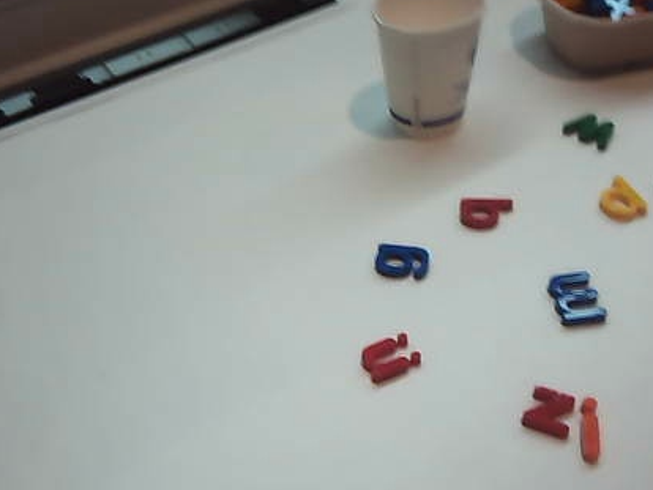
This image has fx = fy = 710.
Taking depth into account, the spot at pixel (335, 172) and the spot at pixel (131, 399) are 21 cm apart.
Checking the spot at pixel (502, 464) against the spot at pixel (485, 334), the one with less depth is the spot at pixel (502, 464).
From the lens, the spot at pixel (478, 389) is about 36 cm away.
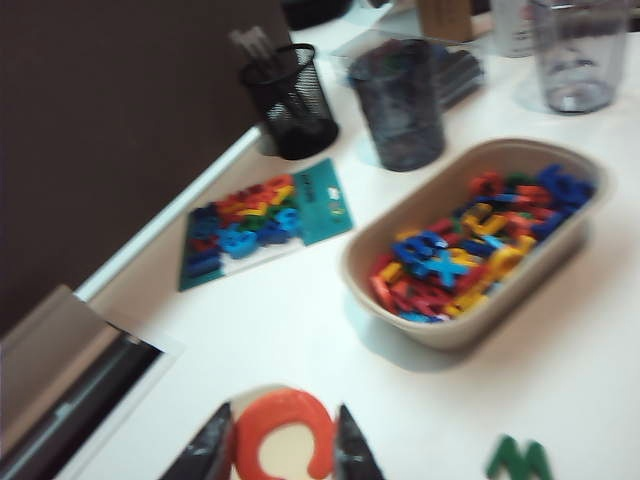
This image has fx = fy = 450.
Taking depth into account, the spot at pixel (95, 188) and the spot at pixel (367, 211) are 26 cm apart.
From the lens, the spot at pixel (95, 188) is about 44 cm away.
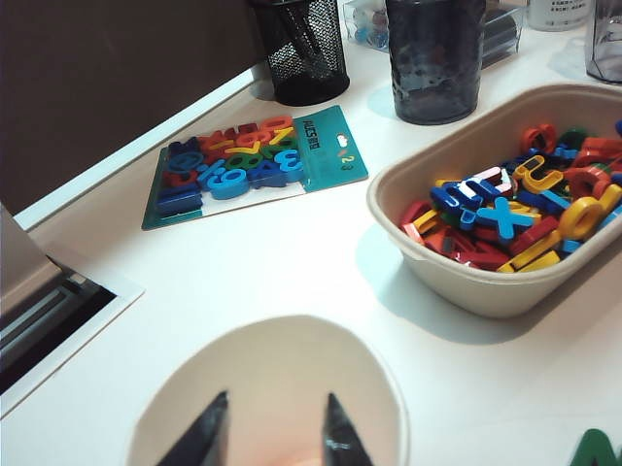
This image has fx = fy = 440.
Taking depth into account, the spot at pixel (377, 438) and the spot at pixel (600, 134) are 26 cm apart.
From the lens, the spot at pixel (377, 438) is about 12 cm away.
